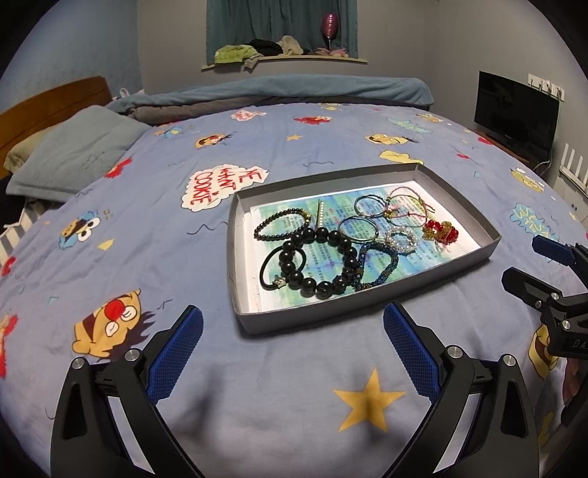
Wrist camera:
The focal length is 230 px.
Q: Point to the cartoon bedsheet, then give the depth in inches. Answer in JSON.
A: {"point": [154, 235], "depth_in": 10.9}
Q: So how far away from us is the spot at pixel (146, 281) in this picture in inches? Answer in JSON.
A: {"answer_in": 8.6}
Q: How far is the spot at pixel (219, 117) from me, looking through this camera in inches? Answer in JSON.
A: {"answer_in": 31.2}
